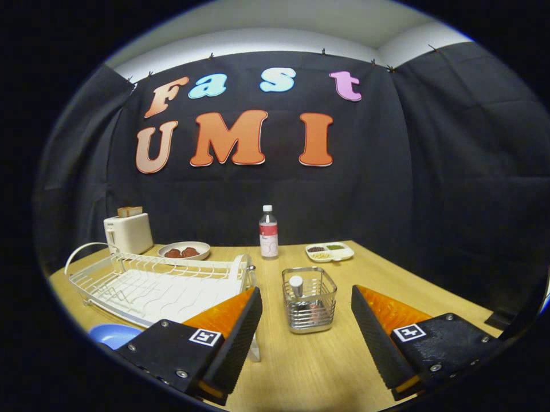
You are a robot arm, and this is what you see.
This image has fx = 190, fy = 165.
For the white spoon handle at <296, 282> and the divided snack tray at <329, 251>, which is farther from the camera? the divided snack tray
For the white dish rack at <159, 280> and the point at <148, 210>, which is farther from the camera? the point at <148, 210>
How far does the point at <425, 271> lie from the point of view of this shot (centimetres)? 63.8 centimetres
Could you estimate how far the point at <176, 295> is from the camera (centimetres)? 30.8 centimetres
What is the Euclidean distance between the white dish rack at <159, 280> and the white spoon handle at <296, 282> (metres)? 0.381 metres
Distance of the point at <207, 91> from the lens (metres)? 0.778 metres
